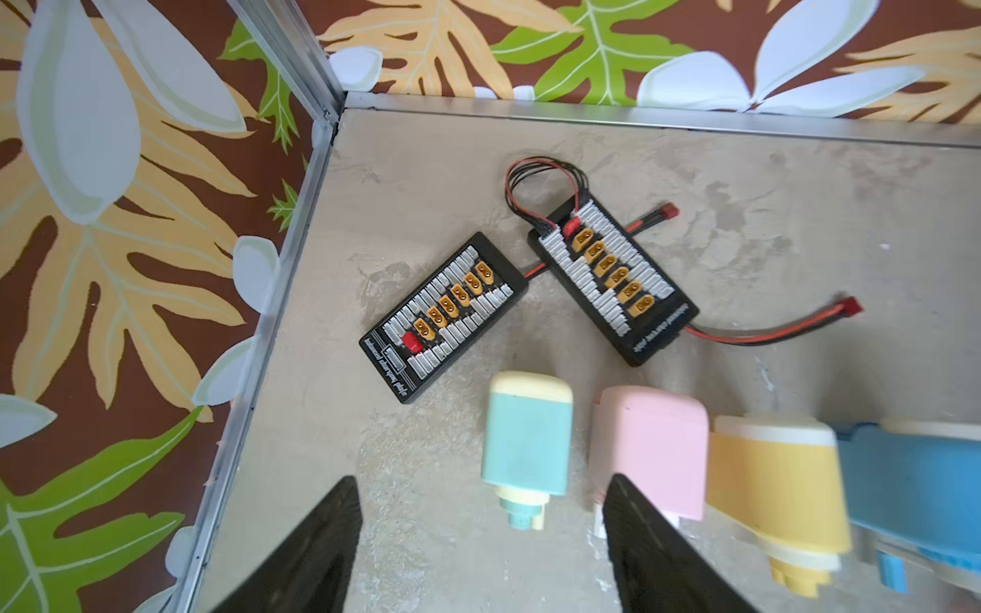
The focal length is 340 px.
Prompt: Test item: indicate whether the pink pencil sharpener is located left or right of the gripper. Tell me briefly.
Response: My answer: right.

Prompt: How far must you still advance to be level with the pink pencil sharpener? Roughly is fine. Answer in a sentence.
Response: The pink pencil sharpener is 0.08 metres ahead.

